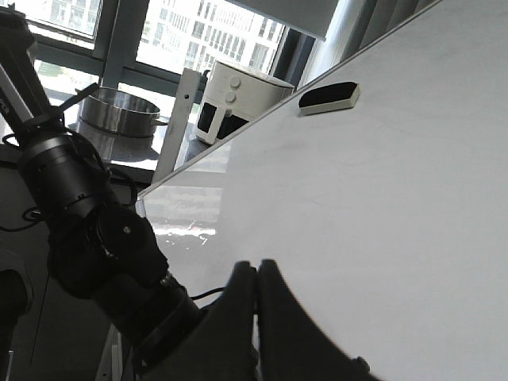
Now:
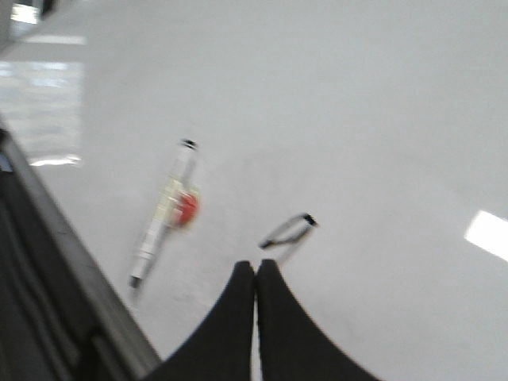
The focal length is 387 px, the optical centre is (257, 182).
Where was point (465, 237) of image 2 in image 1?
out of view
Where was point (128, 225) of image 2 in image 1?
out of view
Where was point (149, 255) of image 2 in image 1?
out of view
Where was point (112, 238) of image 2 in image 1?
out of view
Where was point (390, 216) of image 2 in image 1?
out of view
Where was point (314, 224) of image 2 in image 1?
out of view
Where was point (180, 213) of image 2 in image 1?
out of view
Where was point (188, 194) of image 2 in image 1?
out of view
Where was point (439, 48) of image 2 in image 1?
out of view
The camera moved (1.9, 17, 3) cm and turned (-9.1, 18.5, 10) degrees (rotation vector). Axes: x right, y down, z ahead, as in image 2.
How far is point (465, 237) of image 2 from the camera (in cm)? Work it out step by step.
Match in image 1: out of view, so can't triangulate
Estimated depth ≈ 25.4 cm
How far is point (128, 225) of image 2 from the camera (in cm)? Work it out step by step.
Match in image 1: out of view, so can't triangulate
Estimated depth ≈ 35.7 cm
